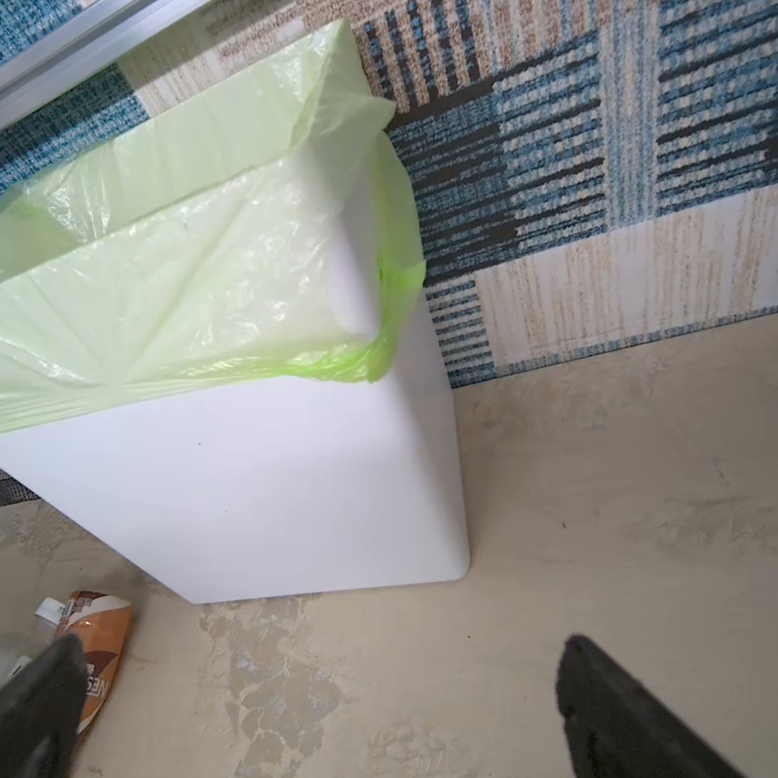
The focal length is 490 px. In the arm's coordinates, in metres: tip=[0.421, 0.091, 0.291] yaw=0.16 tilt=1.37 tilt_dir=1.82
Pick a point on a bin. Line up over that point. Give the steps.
Bin: pixel (238, 506)
Going straight down, the gripper lands: below the image
Offset right in the image ≈ -0.113 m
Offset up in the image ≈ 0.164 m
Image right, in the arm's axes = (cos(yaw), sin(yaw)) = (cos(0.16), sin(0.16)) = (0.987, 0.159)
Image up, in the arm's axes = (-sin(yaw), cos(yaw)) = (-0.159, 0.987)
Move = offset right × image right + offset up × image up = -0.113 × (0.987, 0.159) + 0.164 × (-0.159, 0.987) = (-0.138, 0.144) m
Target = tip + move = (0.421, 0.091) + (-0.138, 0.144) = (0.283, 0.235) m
Length of the move = √((-0.138)² + 0.144²) = 0.199 m
Lined up already (within 0.02 m)? 0.199 ≥ 0.02, so no
